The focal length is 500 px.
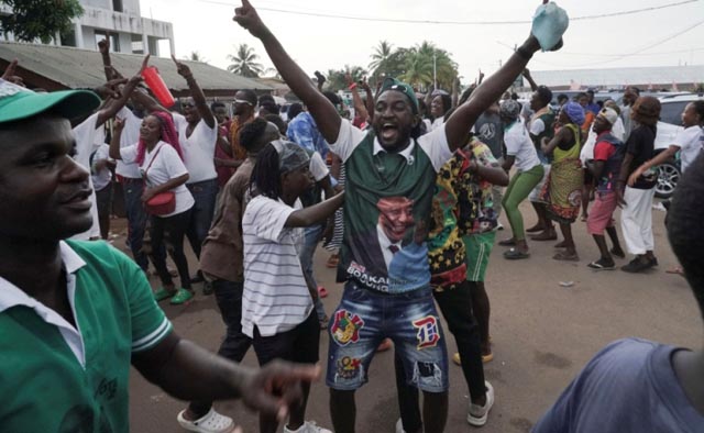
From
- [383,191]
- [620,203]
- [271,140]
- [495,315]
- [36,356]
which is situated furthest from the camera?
[620,203]

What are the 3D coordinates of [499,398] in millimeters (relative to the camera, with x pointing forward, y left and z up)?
(3242, -953, -1173)

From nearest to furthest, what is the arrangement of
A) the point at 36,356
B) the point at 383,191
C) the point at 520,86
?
the point at 36,356
the point at 383,191
the point at 520,86

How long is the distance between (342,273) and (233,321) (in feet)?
3.07

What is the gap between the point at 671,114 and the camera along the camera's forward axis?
32.0 ft

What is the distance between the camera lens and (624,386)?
91cm

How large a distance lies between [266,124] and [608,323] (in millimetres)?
3279

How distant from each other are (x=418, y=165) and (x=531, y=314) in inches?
108

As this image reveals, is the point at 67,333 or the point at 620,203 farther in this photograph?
the point at 620,203

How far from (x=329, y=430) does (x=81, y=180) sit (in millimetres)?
2290

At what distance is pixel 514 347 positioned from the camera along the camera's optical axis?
388cm

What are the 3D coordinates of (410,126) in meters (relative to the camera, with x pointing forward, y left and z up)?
(2.44, -0.29, 0.43)

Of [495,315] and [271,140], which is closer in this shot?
[271,140]

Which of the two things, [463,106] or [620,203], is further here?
[620,203]

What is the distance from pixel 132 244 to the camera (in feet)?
16.9

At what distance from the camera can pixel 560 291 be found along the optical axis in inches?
196

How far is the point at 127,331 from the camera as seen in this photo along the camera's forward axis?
4.17ft

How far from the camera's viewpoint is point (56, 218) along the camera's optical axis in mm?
1088

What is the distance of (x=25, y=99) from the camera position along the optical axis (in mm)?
1028

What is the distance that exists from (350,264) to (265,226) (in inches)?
17.7

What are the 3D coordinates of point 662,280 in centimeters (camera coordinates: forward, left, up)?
(517, -319, -66)

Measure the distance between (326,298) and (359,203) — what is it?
281cm

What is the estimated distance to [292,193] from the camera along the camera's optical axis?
2.58 m
